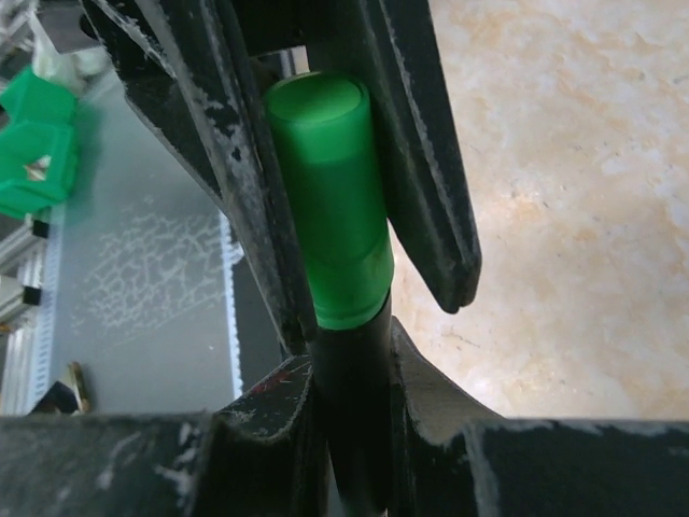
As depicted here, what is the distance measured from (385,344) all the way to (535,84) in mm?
359

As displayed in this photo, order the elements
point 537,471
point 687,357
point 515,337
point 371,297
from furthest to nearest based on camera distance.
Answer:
point 515,337, point 687,357, point 371,297, point 537,471

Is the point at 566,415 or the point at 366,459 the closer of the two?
the point at 366,459

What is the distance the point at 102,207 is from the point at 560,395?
0.676 m

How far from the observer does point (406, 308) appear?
38.8cm

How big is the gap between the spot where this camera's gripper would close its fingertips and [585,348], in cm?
22.3

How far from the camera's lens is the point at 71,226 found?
754 millimetres

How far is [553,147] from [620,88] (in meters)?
0.063

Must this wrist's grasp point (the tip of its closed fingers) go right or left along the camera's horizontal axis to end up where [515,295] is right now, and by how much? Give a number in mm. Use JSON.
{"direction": "right", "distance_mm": 122}

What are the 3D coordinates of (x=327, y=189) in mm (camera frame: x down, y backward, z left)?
(-10, -65, 2)

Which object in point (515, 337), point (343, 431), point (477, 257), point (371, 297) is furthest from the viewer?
point (515, 337)

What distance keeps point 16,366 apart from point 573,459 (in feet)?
2.865

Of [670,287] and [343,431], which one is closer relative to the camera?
[343,431]

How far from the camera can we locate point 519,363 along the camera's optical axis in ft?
1.063

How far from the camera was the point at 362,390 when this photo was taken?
3.98 inches

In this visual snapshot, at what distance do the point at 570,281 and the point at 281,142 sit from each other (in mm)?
310

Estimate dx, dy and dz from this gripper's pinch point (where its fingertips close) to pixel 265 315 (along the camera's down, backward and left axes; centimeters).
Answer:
(3.4, -31.8, 8.3)

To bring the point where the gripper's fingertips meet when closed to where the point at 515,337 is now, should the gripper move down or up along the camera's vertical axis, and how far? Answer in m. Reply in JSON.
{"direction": "down", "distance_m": 0.036}

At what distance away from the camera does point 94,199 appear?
0.738 metres

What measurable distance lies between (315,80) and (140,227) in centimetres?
63.5

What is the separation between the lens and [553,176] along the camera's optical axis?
1.146ft

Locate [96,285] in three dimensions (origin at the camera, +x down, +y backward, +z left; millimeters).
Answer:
(38, -662, 342)

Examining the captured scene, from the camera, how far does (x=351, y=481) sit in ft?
0.384

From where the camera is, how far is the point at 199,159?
8.8 cm

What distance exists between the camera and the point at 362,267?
0.075 m

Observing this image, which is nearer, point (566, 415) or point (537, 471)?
point (537, 471)

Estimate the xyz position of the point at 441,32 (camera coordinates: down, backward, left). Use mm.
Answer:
(-223, -455, -97)
